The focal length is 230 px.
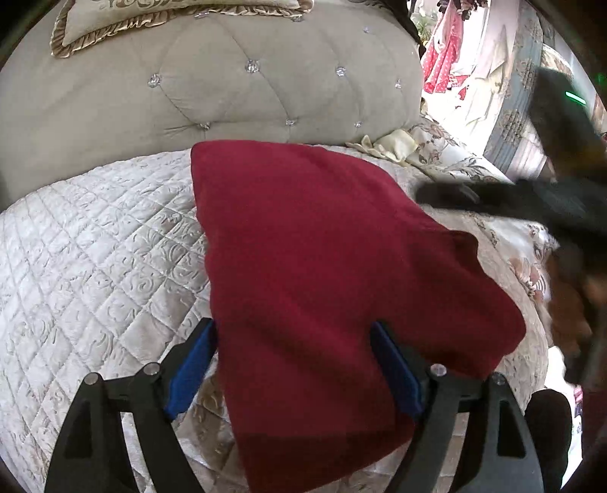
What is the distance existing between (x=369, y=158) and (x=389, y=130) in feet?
0.497

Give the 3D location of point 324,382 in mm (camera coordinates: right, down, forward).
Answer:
(14, 57, 95)

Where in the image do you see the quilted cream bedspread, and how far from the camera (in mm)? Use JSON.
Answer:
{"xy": [95, 247], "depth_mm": 165}

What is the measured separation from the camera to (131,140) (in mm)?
275

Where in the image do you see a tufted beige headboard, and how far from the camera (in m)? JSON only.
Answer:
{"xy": [227, 94], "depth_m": 0.291}

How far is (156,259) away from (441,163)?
60.2 centimetres

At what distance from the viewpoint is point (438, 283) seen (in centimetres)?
13.4

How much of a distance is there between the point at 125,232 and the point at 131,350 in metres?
0.122

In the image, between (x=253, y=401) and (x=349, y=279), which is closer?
(x=253, y=401)

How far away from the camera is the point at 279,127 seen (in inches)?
14.67

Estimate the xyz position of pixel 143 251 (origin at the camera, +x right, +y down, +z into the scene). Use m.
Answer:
(-0.132, -0.007, 0.174)

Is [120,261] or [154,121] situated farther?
[154,121]

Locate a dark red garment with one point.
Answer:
(323,247)

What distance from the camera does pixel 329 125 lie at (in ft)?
1.320

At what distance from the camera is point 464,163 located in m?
0.411

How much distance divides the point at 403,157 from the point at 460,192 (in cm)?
43.4

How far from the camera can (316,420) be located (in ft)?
0.276

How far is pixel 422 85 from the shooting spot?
418 mm

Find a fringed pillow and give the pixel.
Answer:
(151,14)

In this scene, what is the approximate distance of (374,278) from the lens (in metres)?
0.135

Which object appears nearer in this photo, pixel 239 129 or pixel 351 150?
pixel 239 129
